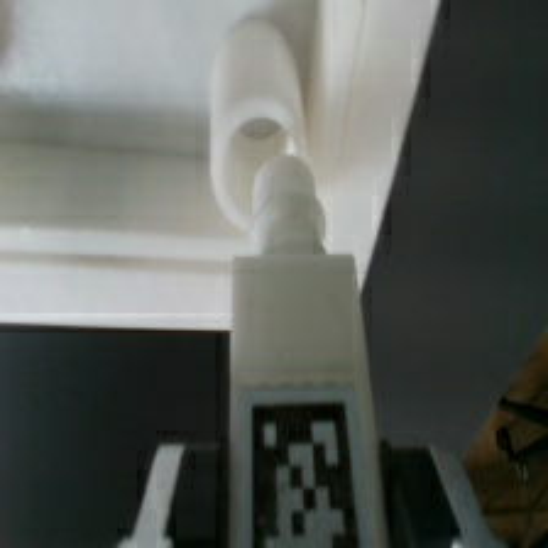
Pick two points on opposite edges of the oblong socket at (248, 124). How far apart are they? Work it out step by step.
True size: about 2.9 cm
Edges: (212, 123), (305, 126)
Apparent size = sqrt((305 - 212)^2 + (126 - 123)^2) = 93 px
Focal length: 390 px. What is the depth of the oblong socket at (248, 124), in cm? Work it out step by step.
Depth = focal length * true size / apparent size = 390 * 2.9 / 93 = 12.2 cm
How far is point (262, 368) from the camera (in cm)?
7.7
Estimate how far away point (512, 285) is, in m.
0.213
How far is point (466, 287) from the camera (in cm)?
21.0
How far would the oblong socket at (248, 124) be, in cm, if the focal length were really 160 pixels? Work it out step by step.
Depth = focal length * true size / apparent size = 160 * 2.9 / 93 = 5.0 cm
